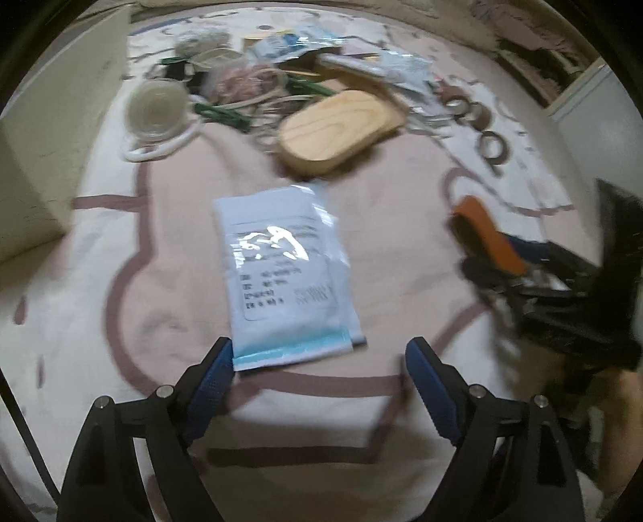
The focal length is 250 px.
The z-distance from the camera to the pale blue sealed packet is 13.0 cm.
The span of the pale blue sealed packet from edge to edge is 7.0 cm.
